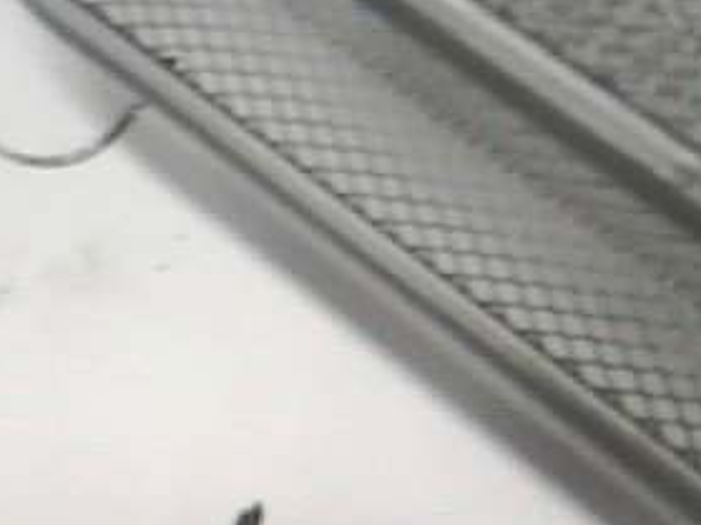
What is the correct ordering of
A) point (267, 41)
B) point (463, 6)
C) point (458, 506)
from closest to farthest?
1. point (463, 6)
2. point (458, 506)
3. point (267, 41)

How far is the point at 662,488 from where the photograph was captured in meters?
0.162

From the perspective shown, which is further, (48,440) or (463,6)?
(48,440)

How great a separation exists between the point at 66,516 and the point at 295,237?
0.061 meters

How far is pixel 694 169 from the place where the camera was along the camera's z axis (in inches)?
6.20

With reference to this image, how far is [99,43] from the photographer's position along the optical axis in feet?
0.577

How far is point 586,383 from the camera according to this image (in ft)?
0.545

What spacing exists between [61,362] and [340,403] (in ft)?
0.157

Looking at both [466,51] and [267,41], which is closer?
[466,51]

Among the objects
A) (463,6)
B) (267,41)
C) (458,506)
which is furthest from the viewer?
(267,41)

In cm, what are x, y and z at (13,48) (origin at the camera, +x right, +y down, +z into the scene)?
(-6.1, -3.9, 22.2)

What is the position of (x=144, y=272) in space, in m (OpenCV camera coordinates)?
(-0.035, 0.002, 0.211)

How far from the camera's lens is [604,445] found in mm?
164

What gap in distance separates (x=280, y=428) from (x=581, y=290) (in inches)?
2.15

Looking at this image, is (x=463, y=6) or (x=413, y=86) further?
(x=413, y=86)

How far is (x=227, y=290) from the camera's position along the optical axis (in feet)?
0.688

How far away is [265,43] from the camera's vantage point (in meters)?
0.222

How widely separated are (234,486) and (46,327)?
0.043 meters

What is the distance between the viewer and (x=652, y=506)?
199 mm

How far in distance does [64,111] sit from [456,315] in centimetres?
9.0

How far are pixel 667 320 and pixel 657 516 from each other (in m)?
0.032

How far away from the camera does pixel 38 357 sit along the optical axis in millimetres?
207

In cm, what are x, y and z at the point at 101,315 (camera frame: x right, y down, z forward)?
(-4.3, 0.9, 20.9)
